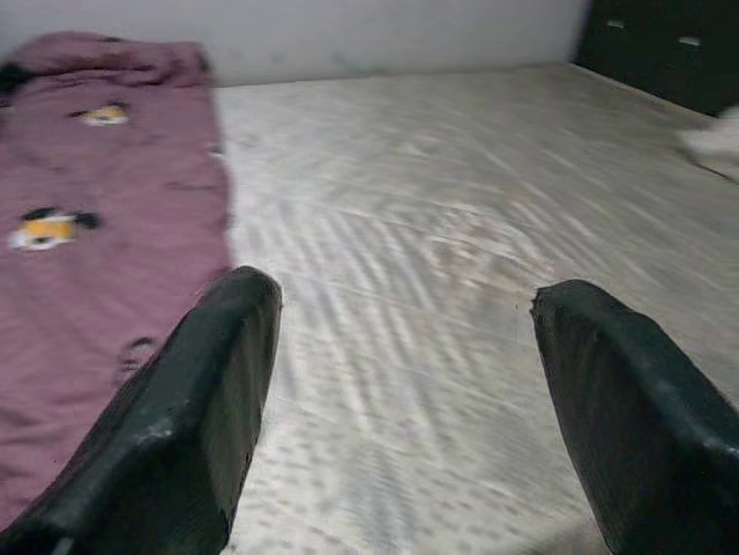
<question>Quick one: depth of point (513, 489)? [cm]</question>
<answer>About 44.2 cm.</answer>
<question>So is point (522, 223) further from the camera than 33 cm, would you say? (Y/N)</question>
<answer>Y.</answer>
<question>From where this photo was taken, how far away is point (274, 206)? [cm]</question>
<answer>About 83.3 cm.</answer>
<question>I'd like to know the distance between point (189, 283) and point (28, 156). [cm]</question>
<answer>About 54.7 cm.</answer>
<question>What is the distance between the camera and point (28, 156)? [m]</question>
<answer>About 0.890 m.</answer>
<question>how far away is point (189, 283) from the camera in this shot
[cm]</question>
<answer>About 61.1 cm.</answer>
